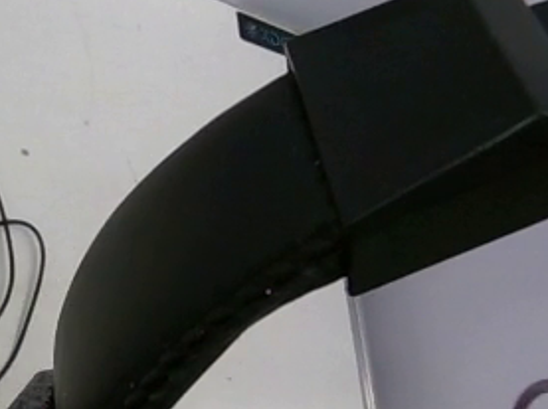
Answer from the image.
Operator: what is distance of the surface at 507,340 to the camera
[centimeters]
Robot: 81.2 cm
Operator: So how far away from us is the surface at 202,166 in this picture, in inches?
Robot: 3.6 in
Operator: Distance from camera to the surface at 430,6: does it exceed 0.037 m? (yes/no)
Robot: Yes
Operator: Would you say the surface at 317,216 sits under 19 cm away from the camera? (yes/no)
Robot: Yes
